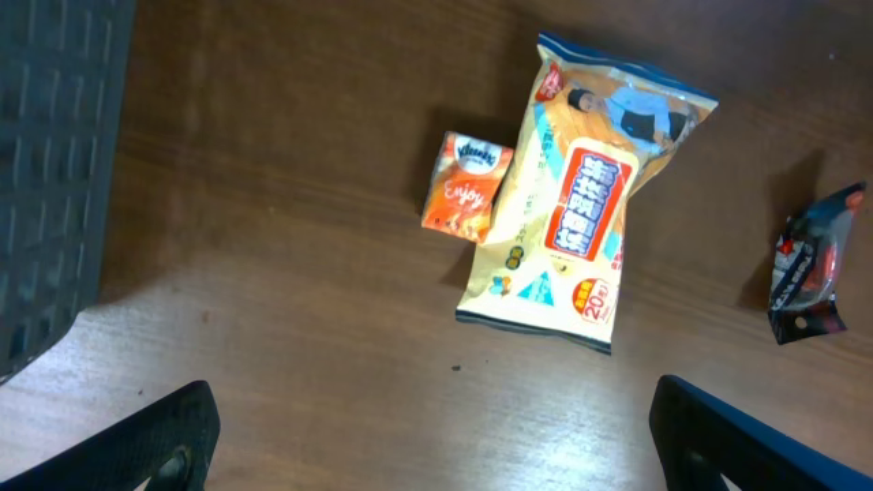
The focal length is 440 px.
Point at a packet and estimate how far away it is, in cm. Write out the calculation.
Pixel: (614, 115)
Endpoints: (548, 331), (630, 64)
Size in pixels = sqrt((630 - 548)^2 + (331 - 64)^2) = 279 px
Actual size: about 20.7 cm
Distance from the camera = focal length * actual size / size in pixels = 440 * 20.7 / 279 = 32.6 cm
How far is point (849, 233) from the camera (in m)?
0.392
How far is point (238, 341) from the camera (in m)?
0.370
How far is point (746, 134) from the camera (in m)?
0.367
